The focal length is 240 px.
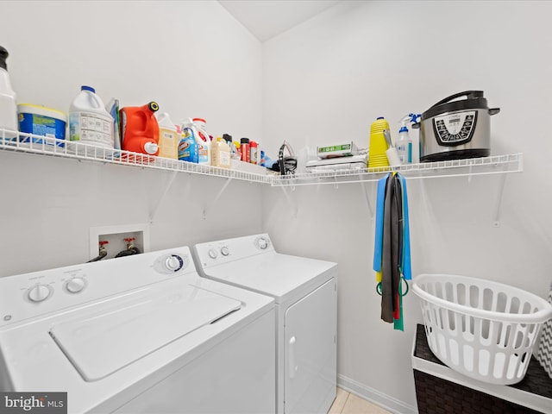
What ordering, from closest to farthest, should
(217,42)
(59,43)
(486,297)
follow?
(59,43)
(486,297)
(217,42)

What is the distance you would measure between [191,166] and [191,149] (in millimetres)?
108

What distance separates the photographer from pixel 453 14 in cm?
150

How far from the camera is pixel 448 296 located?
151 cm

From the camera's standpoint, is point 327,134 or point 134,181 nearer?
point 134,181

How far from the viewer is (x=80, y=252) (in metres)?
1.18

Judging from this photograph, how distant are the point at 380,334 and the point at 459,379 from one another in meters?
0.61

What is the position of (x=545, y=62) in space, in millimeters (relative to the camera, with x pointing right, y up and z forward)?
(1433, 768, 1271)

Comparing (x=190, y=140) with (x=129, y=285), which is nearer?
(x=129, y=285)

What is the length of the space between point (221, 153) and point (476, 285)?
5.72ft

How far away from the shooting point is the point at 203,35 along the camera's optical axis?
184cm

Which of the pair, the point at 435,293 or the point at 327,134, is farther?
the point at 327,134

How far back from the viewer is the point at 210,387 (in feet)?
2.68

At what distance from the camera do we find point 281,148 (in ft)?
6.61

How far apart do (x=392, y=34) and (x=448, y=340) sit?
198 cm

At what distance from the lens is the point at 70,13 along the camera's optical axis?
3.83ft

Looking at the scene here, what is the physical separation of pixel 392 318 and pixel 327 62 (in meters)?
1.98

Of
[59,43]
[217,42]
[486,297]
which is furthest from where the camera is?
[217,42]

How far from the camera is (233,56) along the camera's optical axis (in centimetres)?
210

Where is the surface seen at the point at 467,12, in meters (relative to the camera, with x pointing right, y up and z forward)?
(1.17, 1.19, 1.46)

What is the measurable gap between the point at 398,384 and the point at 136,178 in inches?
87.1

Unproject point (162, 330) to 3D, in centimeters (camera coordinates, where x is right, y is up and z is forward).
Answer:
(-40, -44, 85)

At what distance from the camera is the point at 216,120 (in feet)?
6.32
